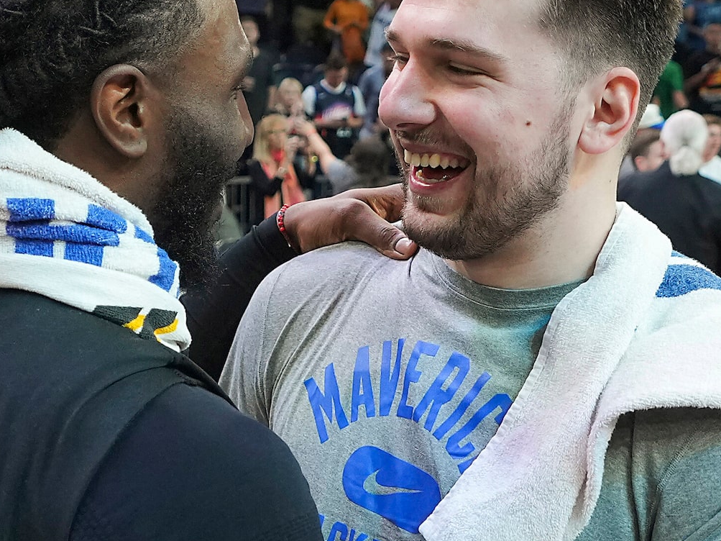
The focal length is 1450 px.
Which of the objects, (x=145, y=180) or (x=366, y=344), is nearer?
(x=145, y=180)

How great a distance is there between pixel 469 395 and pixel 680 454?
0.24 m

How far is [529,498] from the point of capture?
1289mm

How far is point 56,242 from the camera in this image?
3.63 ft

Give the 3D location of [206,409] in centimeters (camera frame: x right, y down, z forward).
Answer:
(-11, 10, 104)

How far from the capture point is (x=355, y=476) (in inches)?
58.1

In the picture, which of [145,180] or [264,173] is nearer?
[145,180]

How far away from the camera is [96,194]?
1.14 m

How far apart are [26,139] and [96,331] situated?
6.7 inches

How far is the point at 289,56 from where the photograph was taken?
14.4 metres

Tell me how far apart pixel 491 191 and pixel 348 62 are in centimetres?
1190

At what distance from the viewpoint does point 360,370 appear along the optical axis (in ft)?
4.99

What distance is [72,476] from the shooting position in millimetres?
999

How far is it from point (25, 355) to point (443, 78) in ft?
1.78

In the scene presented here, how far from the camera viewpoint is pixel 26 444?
1.02 m

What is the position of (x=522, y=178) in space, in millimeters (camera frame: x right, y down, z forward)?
(152, -87, 1406)

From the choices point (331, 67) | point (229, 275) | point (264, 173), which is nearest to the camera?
point (229, 275)

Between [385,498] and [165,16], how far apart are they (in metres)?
0.54

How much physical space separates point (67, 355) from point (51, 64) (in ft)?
0.79

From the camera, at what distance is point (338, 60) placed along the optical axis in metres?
12.0

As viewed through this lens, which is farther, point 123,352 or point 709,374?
point 709,374

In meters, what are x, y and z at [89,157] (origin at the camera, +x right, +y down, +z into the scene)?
(-0.22, -0.09, 1.18)

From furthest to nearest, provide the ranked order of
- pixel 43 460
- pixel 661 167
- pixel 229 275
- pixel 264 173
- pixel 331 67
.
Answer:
pixel 331 67, pixel 264 173, pixel 661 167, pixel 229 275, pixel 43 460
